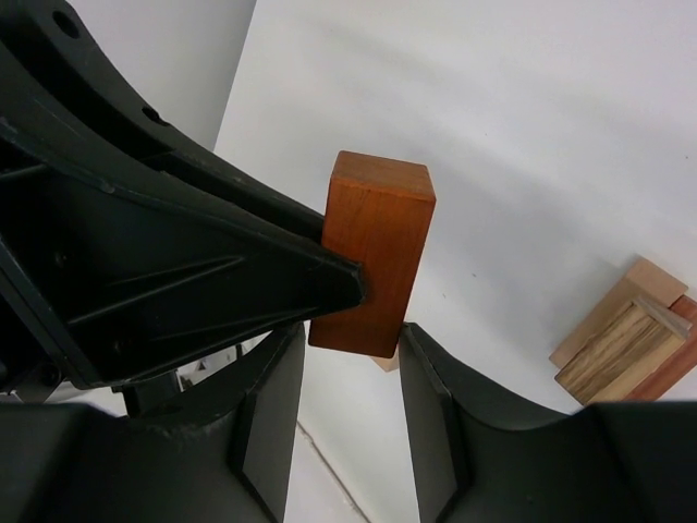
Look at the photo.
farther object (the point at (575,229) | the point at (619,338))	The point at (575,229)
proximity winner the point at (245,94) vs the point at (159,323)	The point at (159,323)
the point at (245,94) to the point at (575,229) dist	0.448 meters
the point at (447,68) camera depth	0.361 meters
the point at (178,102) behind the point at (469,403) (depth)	0.594 meters
